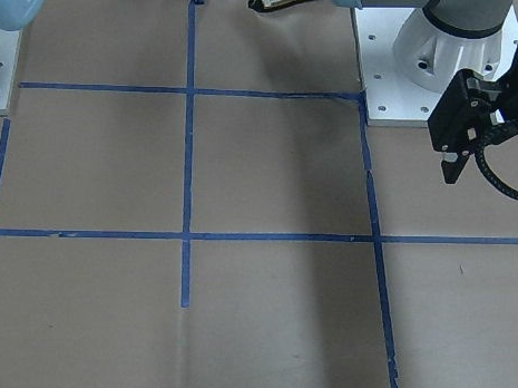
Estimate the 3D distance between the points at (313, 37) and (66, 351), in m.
0.604
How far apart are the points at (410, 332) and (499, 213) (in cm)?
22.3
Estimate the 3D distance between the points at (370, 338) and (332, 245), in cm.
13.7
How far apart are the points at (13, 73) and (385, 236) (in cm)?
56.5
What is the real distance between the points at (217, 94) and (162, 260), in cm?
28.7
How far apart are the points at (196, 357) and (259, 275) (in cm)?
13.1
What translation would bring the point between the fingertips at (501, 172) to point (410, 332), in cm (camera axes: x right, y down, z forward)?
-1.2, 14.1, 29.2
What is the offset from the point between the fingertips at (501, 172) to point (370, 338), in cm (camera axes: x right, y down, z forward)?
-6.0, 14.8, 28.6
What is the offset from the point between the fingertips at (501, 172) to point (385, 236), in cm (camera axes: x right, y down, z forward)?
-2.9, 2.3, 35.9
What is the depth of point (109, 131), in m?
1.044
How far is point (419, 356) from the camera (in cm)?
90.4
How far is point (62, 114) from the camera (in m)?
1.054
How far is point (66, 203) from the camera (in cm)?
98.7
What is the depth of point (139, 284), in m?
0.938
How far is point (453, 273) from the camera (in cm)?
96.0
